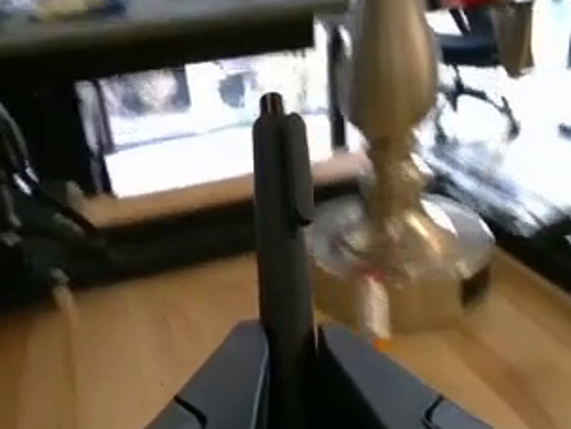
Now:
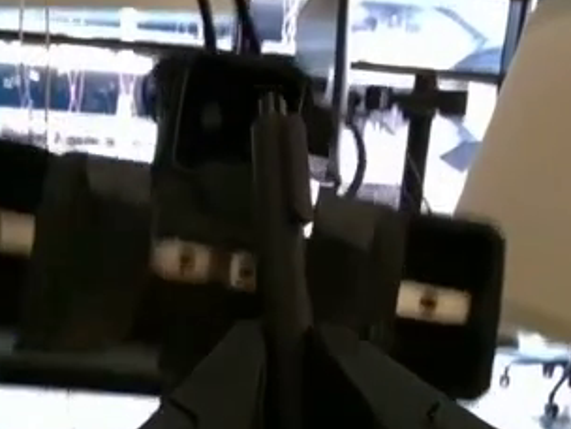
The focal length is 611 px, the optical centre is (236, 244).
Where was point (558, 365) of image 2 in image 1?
[441, 94]
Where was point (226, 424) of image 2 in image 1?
on the gripper
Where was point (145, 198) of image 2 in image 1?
moved
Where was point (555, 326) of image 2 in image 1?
moved
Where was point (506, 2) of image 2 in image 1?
out of view
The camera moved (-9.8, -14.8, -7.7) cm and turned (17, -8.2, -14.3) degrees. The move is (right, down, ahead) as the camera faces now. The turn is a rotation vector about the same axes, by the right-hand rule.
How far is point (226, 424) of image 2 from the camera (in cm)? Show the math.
Same point in image 1: it moves with the camera, so can't triangulate
Depth by eye ≈ 6.8 cm
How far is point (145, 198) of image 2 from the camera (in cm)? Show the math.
Same point in image 1: it moved, so can't triangulate
Depth by eye ≈ 16.9 cm
